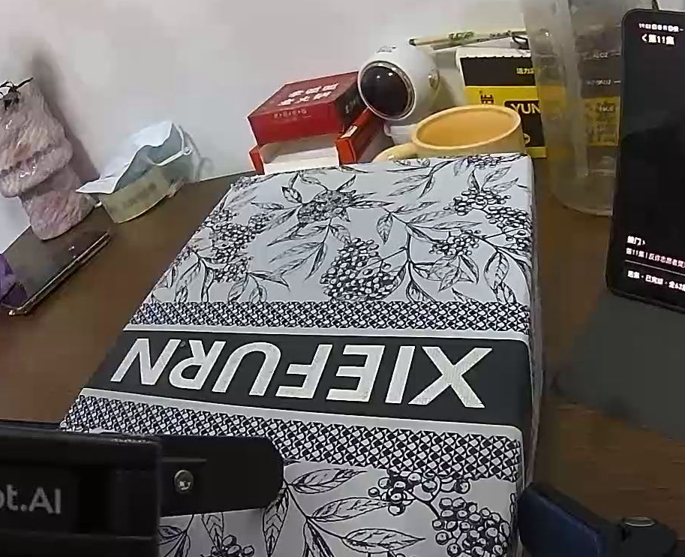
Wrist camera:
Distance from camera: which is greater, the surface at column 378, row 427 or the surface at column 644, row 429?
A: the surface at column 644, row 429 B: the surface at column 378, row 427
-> A: the surface at column 644, row 429
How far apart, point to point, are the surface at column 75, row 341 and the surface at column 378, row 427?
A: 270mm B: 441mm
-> B: 441mm
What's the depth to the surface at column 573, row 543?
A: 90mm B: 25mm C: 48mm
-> A: 90mm
